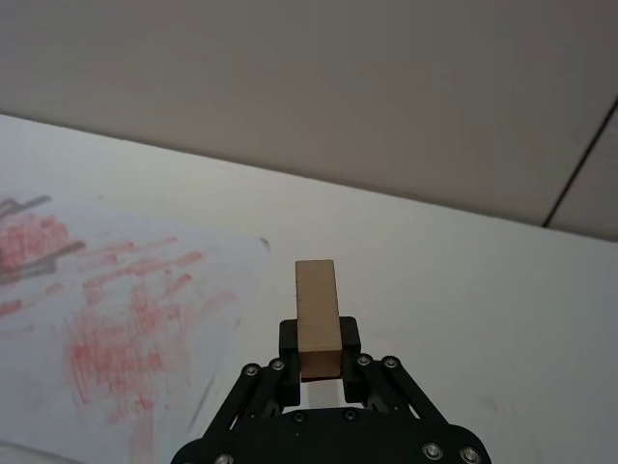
| white tabletop in view | Yes |
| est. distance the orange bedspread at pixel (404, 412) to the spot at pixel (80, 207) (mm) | No orange bedspread visible |
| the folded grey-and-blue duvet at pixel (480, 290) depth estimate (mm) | No folded grey-and-blue duvet visible |
